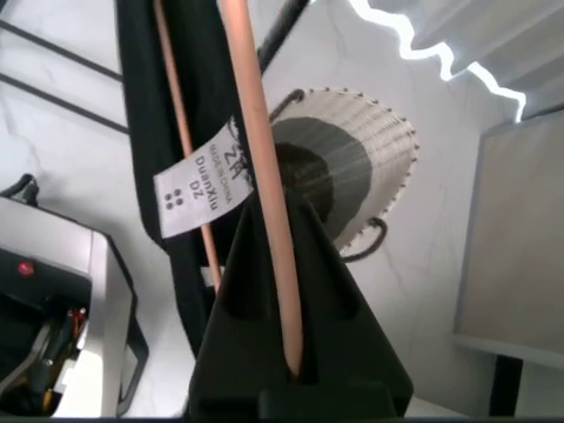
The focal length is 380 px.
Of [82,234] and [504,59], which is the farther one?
[504,59]

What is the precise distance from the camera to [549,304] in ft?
3.83

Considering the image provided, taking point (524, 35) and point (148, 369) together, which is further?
point (524, 35)

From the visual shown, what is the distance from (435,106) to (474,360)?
922mm

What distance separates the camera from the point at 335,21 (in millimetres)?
1359

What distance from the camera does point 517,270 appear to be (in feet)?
4.18

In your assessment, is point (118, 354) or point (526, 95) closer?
point (118, 354)

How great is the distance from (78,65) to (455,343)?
1.51 meters

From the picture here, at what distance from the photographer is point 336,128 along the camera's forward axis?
0.95 m

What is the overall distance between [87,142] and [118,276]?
0.46 m

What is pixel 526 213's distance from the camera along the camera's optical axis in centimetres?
131.1

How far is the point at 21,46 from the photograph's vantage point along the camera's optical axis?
3.247ft

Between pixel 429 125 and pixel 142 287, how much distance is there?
115.0cm

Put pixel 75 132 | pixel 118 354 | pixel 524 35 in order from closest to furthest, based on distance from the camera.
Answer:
pixel 118 354 < pixel 75 132 < pixel 524 35

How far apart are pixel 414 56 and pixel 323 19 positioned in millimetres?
371

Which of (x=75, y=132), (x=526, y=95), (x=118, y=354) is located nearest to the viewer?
(x=118, y=354)

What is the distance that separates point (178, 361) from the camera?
1.04 m

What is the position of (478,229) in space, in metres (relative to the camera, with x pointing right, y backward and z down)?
(0.698, -1.434, 0.065)

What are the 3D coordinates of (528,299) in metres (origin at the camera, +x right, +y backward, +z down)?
(0.738, -1.221, 0.264)

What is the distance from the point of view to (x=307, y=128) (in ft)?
3.16

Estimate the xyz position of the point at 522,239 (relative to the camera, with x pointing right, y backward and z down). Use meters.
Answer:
(0.764, -1.294, 0.088)

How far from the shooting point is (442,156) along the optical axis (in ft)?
4.80

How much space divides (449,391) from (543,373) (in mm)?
281
